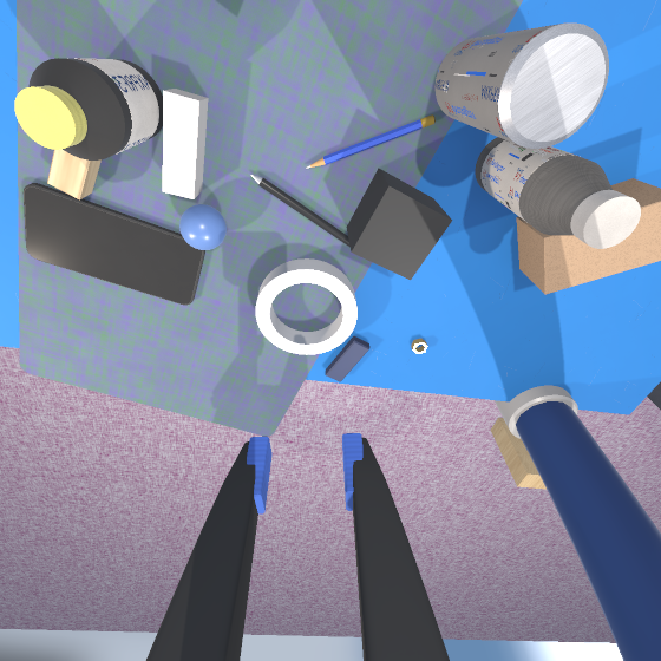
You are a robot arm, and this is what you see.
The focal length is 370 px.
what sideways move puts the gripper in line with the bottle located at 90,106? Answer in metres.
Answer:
left 0.127
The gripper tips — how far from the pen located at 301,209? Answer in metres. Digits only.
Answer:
0.250
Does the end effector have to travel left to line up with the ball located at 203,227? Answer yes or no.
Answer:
Yes.
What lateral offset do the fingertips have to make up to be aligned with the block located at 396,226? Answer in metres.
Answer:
right 0.066
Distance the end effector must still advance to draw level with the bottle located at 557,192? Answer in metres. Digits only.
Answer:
0.141
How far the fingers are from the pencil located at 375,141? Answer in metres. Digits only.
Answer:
0.265
